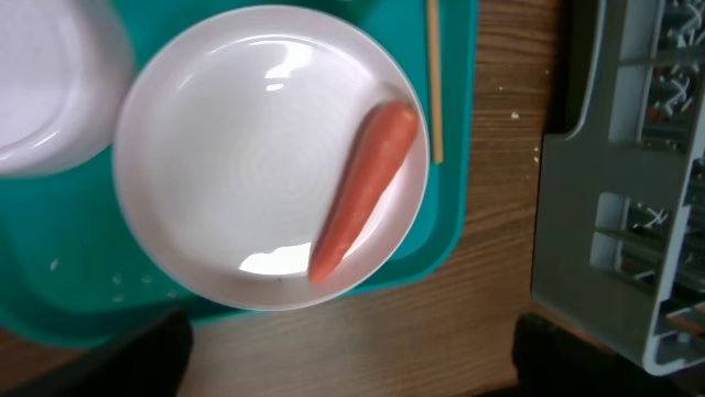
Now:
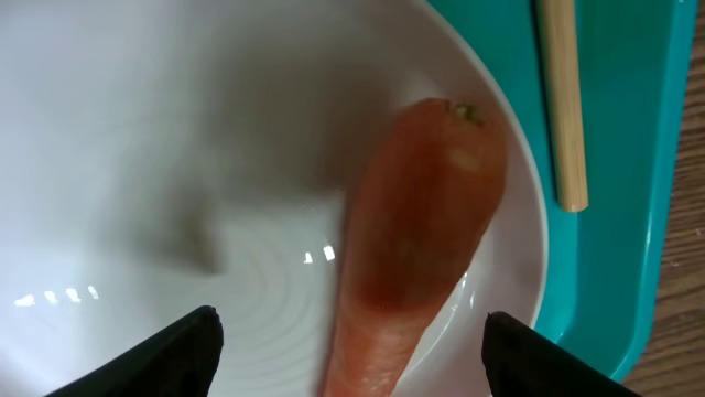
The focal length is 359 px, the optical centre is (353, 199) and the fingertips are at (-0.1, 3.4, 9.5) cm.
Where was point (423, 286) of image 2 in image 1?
[387, 163]
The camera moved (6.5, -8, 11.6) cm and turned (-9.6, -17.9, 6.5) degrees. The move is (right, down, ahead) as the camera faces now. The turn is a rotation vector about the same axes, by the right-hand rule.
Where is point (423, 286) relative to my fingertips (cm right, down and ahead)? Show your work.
Match in image 1: (387, 163)
Lens distortion: small
Corrected for the turn = (387, 163) rotated by (9.6, 17.9, -6.5) degrees = (502, 83)
Shift in y = 83 − 286 = -203 px
Pixels from centre = 83 − 199 = -116 px
Depth = (focal length × move down − pixels from centre × move ahead) ÷ shift = (359 × (-8) − (-116) × 11.6) ÷ (-203) = (-2872 − (-1345.6)) ÷ (-203) = -1526.4 ÷ (-203) = 7.5 cm
Right of the camera = (x − centre x) × depth ÷ focal length = (423 − 353) × 7.5 ÷ 359 = 1.5 cm
Down from the camera = (y − centre y) × depth ÷ focal length = (286 − 199) × 7.5 ÷ 359 = 1.8 cm
Offset = (right, down, depth) − fingertips = (1.5, 1.8, 7.5) − (-0.1, 3.4, 9.5) = (1.6, -1.6, -2.0) cm
Between the fingers? no
